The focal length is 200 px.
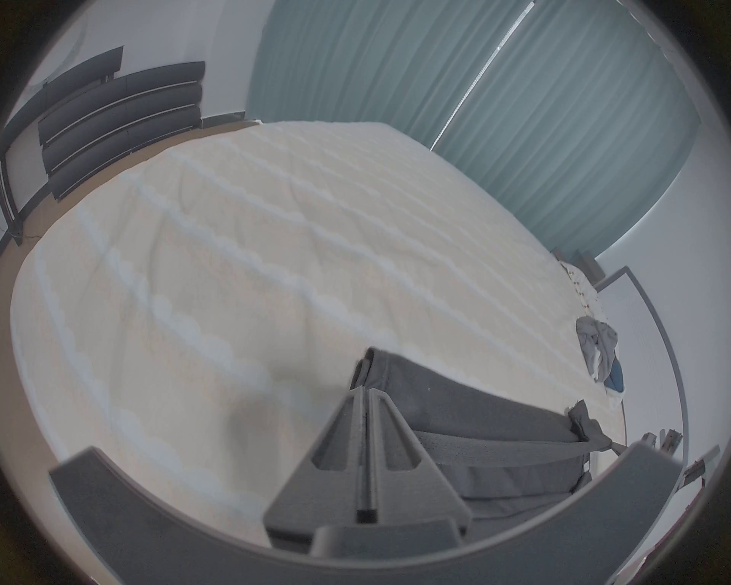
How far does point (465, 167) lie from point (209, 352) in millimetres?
1552

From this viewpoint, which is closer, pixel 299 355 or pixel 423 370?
pixel 299 355

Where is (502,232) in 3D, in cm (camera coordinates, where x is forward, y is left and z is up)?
(55.6, -45.5, 19.8)

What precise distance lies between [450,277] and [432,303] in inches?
2.75

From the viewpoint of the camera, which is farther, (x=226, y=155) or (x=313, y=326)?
(x=226, y=155)

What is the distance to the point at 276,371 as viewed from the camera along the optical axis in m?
0.12

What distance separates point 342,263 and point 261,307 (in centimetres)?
8.8

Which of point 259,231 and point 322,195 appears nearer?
point 259,231

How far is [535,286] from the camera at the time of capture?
0.44 m

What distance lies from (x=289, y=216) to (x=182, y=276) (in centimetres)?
12.4

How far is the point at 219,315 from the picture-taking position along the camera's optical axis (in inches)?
4.74

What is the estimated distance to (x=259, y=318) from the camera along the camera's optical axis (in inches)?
5.21

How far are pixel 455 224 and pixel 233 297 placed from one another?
1.364ft

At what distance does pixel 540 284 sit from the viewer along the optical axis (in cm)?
48.2

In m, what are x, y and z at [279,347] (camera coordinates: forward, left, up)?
(0.128, 0.059, -0.038)

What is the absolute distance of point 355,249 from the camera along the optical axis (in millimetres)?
211

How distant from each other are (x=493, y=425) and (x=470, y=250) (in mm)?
293

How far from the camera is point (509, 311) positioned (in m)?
0.29

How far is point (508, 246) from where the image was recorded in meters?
0.50

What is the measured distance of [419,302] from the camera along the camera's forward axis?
209 mm

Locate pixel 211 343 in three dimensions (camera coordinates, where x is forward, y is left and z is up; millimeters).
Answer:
(109, 101, -34)

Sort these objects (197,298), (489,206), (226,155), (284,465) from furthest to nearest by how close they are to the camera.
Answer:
(489,206), (226,155), (197,298), (284,465)

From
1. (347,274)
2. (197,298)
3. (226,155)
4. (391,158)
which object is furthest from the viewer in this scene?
(391,158)
